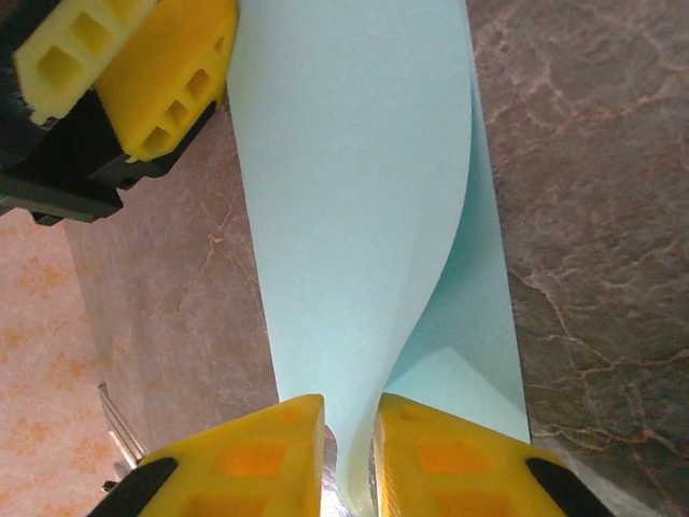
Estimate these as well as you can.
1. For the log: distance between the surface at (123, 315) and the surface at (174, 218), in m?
Approx. 0.205 m.
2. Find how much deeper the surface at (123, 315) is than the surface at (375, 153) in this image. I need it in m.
Approx. 0.273 m.
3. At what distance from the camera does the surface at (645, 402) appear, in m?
Approx. 0.074 m.
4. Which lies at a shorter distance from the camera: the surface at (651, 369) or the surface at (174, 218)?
The surface at (651, 369).
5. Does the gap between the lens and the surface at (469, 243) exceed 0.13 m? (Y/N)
N.
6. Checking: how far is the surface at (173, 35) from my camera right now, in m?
Approx. 0.135 m.
